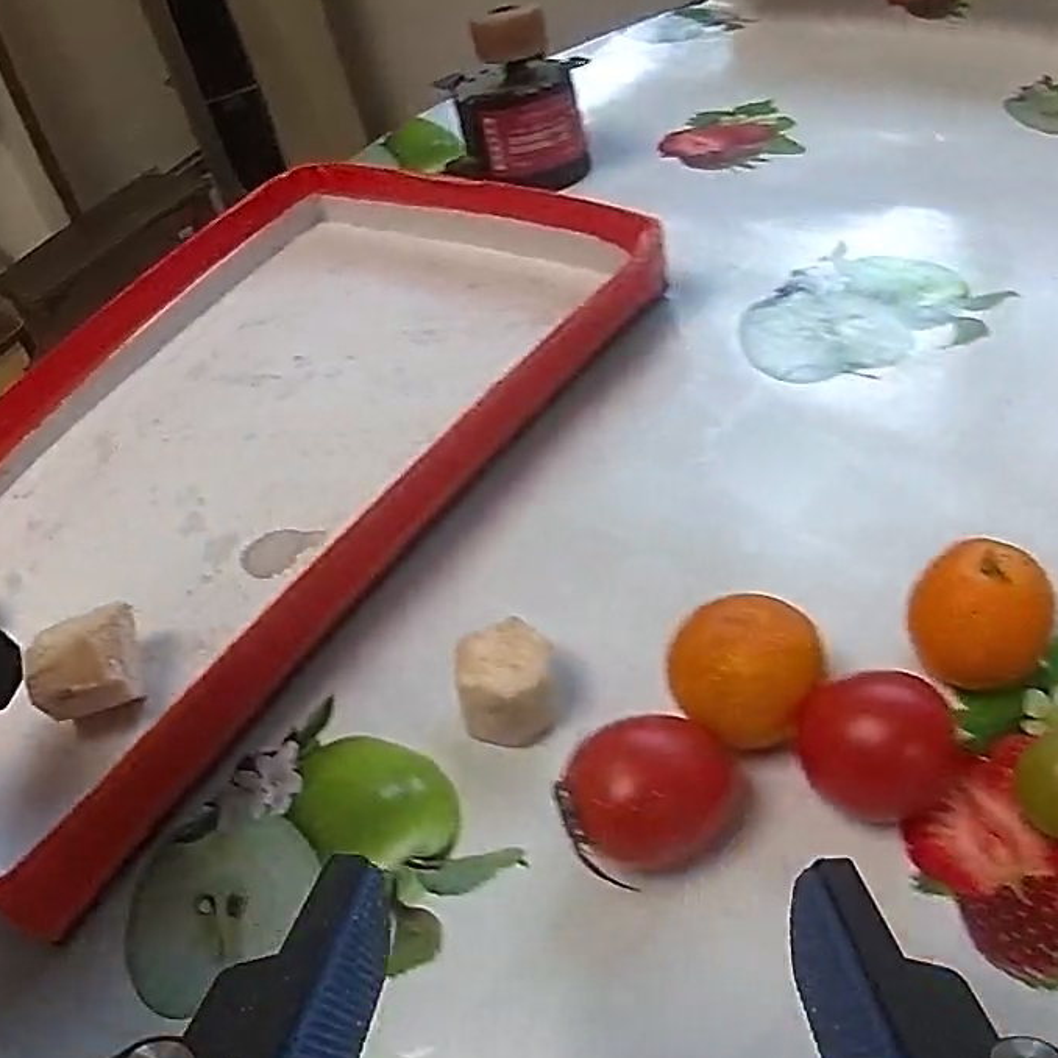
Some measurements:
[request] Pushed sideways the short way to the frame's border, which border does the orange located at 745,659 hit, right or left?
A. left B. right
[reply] B. right
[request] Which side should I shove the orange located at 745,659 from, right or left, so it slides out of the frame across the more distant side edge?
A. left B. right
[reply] B. right
